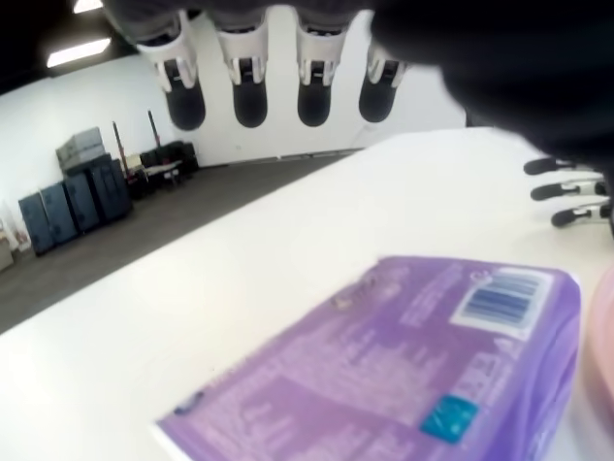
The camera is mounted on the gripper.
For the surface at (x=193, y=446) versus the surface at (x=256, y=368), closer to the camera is the surface at (x=193, y=446).
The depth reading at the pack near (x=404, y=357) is 10.1 centimeters.
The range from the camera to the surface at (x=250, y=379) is 11.2 centimeters.
